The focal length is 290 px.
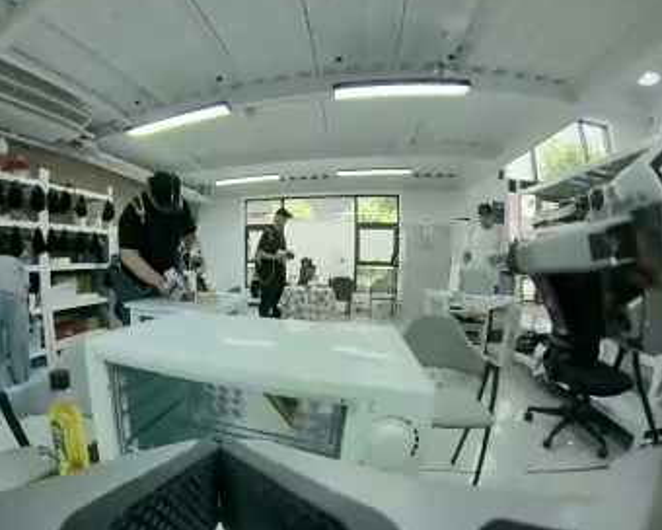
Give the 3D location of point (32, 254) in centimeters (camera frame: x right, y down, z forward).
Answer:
(-281.7, -18.4, 184.4)

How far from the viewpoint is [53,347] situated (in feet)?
6.73

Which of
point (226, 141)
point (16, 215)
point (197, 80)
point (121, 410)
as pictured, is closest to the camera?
point (121, 410)

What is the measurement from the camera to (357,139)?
4.72m

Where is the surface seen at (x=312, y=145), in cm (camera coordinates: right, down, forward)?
(-22.3, -197.4, 482.0)

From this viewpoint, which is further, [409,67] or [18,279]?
[409,67]

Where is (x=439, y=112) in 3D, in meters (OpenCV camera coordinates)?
(1.489, -1.942, 3.821)

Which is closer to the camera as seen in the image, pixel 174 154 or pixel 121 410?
pixel 121 410

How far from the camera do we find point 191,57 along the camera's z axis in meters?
2.30

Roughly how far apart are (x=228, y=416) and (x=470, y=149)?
5480 millimetres

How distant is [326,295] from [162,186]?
2.72m

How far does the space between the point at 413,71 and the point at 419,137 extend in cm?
176.9

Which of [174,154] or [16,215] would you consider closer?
[16,215]

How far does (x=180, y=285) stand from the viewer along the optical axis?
68.30 inches

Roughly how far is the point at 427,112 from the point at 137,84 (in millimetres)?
3516

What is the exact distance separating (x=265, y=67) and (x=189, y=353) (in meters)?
3.24

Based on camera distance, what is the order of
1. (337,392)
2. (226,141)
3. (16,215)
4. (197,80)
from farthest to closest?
(226,141)
(197,80)
(16,215)
(337,392)

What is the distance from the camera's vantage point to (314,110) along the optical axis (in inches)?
144.77

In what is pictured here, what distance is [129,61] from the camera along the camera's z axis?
2.06 metres

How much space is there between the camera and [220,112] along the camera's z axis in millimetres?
2706

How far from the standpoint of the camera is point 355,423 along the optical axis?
0.888 ft

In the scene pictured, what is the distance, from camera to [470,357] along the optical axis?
5.061ft

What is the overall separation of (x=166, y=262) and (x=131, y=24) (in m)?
2.03
